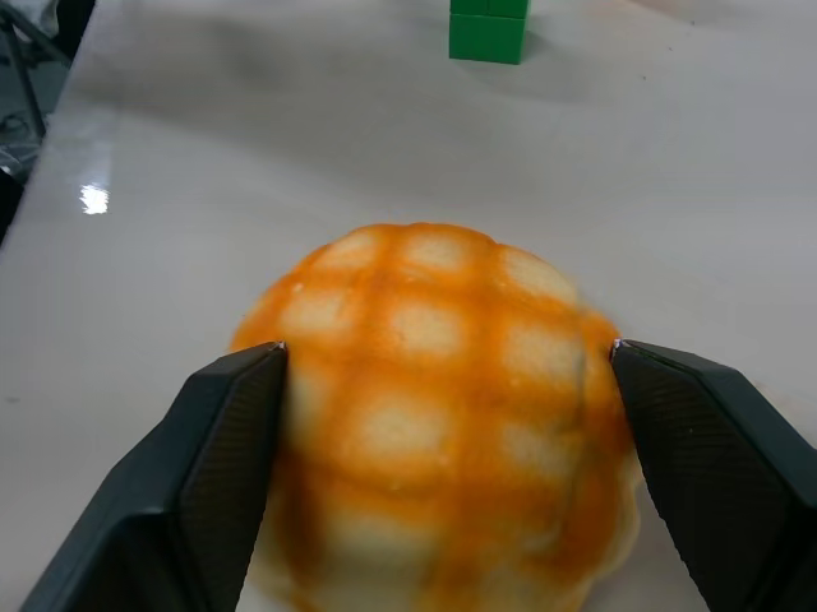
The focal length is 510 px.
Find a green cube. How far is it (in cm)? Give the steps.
Location: (489, 29)
Endpoints: (449, 36), (522, 41)
Size in pixels = √((522 - 449)² + (41 - 36)²) = 73 px
Real size ≈ 3.2 cm
Distance = focal length · real size / size in pixels = 510 · 3.2 / 73 = 22.4 cm
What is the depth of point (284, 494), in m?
0.079
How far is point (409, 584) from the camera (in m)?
0.075
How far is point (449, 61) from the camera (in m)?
0.227
